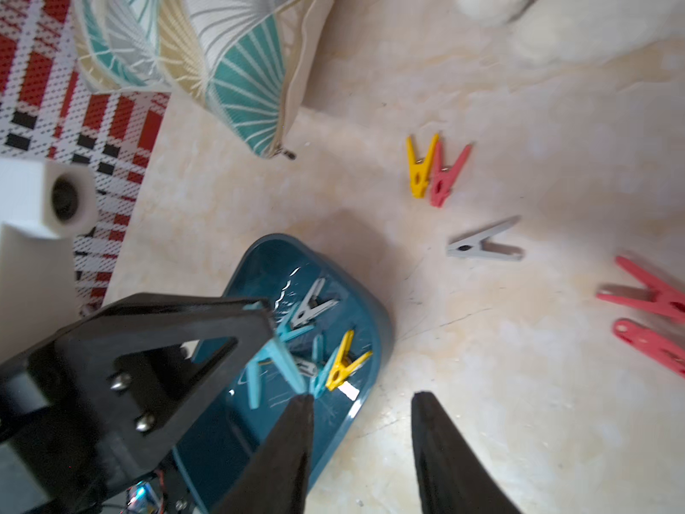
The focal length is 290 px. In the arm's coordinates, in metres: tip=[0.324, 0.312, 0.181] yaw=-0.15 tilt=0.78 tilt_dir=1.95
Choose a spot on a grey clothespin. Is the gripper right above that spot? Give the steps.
Grey clothespin: at (478, 244)
Spot straight below the gripper: (454, 355)
Gap right in the picture ≈ 0.026 m
Gap up in the picture ≈ 0.084 m
Picture right, in the arm's axes = (cos(yaw), sin(yaw)) = (cos(-0.15), sin(-0.15)) = (0.989, -0.149)
Picture up, in the arm's axes = (-sin(yaw), cos(yaw)) = (0.149, 0.989)
Move = gap right × picture right + gap up × picture up = 0.026 × (0.989, -0.149) + 0.084 × (0.149, 0.989) = (0.038, 0.079) m
Goal = tip + move = (0.324, 0.312) + (0.038, 0.079) = (0.362, 0.391) m
Distance to move = √(0.038² + 0.079²) = 0.088 m
Lined up (within 0.02 m)? 0.088 ≥ 0.02, so no
